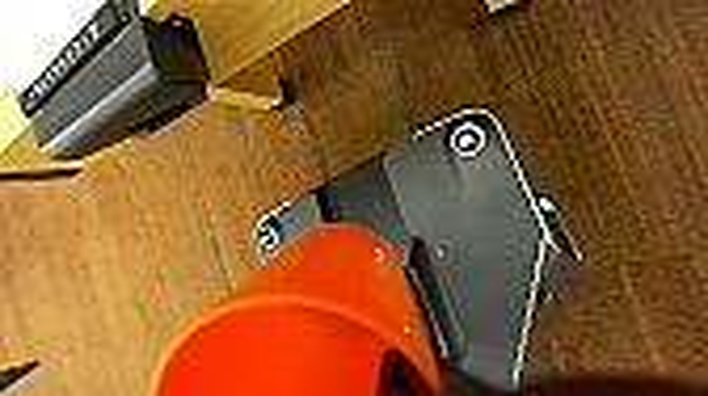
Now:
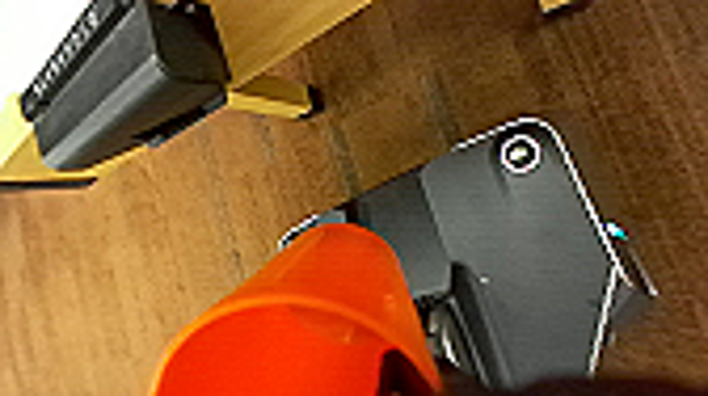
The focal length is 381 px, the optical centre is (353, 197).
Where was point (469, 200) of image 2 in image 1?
[426, 182]
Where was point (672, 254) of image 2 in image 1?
[601, 226]
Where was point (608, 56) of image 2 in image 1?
[548, 52]
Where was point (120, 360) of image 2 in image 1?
[98, 352]
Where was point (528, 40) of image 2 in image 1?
[480, 36]
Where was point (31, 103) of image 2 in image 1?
[31, 101]
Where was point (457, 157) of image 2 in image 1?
[414, 145]
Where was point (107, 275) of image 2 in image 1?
[82, 268]
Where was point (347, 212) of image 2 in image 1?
[318, 196]
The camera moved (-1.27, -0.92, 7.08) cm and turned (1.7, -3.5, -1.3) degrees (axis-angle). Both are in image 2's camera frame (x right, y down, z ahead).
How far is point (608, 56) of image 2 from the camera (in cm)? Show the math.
Match in image 1: (548, 52)
Lens distortion: small
With the camera's turn undone = (548, 52) rotated by (-1.7, 3.5, 1.3) degrees = (579, 65)
Parallax in x = 579 - 608 = -29 px
Pixels from centre = 579 - 353 = 226 px
Depth = (focal length * move right - pixels from centre * move ahead) / parallax = (381 * (-1.27) - 226 * 7.08) / (-29) = (-483.87 - 1600.08) / (-29) = -2083.95 / (-29) = 71.9 cm
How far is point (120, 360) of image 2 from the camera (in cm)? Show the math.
Match in image 1: (98, 352)
Lens distortion: small
With the camera's turn undone = (98, 352) rotated by (-1.7, 3.5, 1.3) degrees = (124, 354)
Parallax in y = 354 - 360 = -6 px, too small to triangulate
Depth by eye ≈ 217.7 cm
